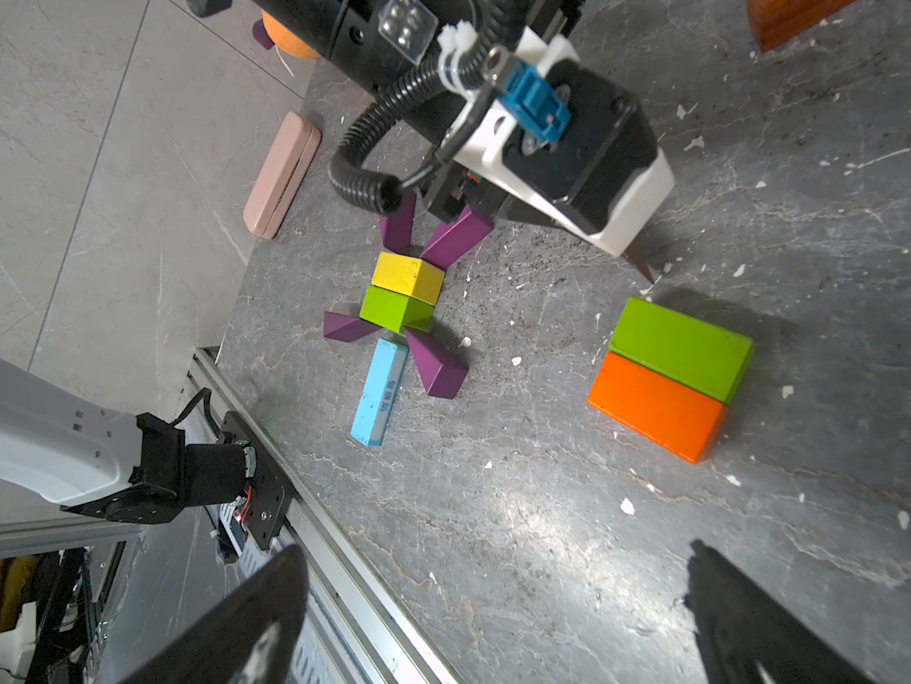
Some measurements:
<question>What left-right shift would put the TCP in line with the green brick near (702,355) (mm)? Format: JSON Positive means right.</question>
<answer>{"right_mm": 91}</answer>
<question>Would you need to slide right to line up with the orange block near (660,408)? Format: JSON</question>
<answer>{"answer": true}</answer>
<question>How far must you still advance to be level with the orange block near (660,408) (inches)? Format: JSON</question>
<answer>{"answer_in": 3.6}</answer>
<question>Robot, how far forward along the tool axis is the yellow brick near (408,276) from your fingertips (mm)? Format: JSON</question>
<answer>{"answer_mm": 243}</answer>
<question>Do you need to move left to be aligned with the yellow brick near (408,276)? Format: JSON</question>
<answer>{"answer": true}</answer>
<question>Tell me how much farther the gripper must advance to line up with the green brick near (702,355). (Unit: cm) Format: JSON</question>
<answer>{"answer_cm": 9.8}</answer>
